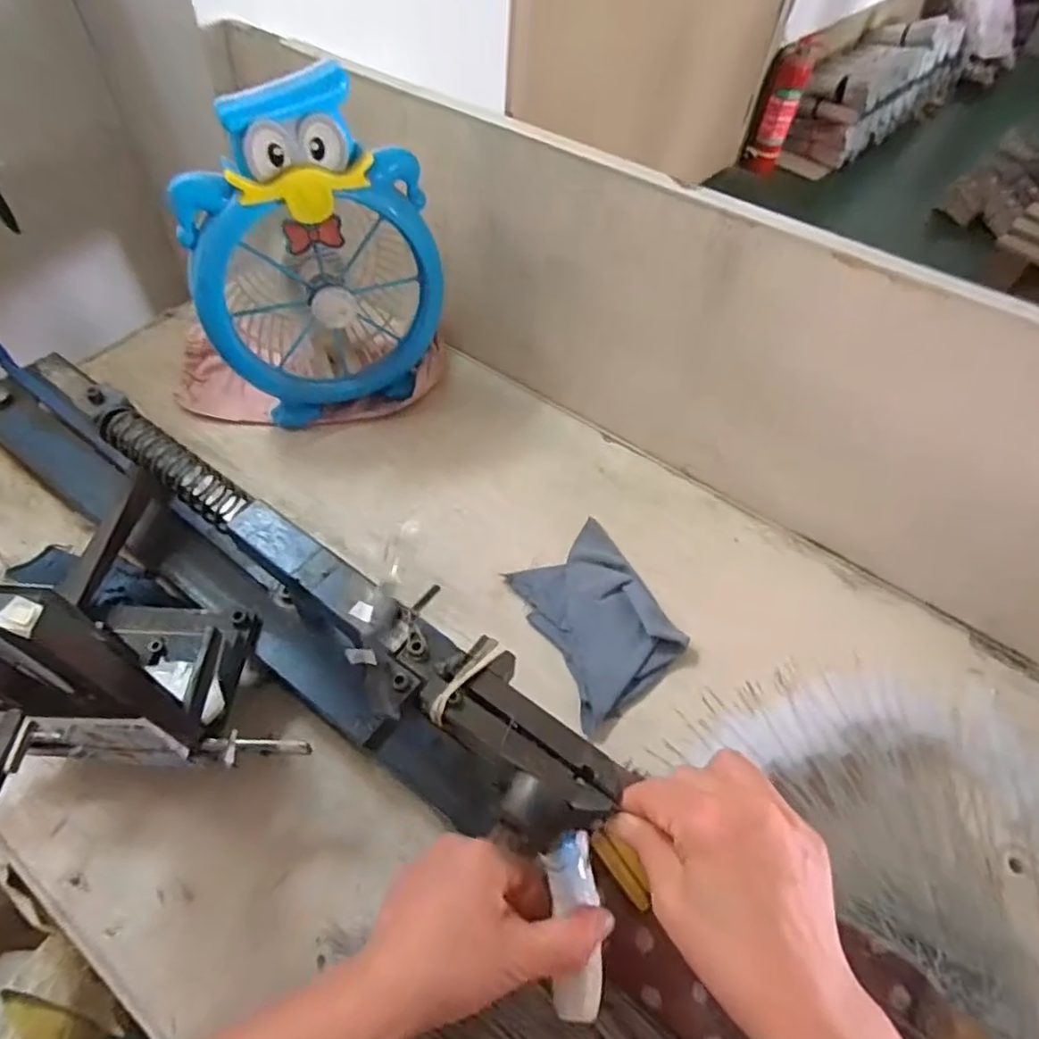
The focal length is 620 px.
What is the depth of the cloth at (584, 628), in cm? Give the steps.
Edges: (506, 573), (610, 723)
Real span ≈ 16.0 cm
Span in the image = sqrt((610 - 506)^2 + (723 - 573)^2) = 183 px
Distance = focal length * real span / span in the image = 620 * 16.0 / 183 = 54.2 cm
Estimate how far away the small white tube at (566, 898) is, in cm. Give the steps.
Edges: (568, 834), (581, 1024)
Real span ≈ 10.1 cm
Span in the image = sqrt((581 - 568)^2 + (1024 - 834)^2) = 190 px
Distance = focal length * real span / span in the image = 620 * 10.1 / 190 = 33.0 cm
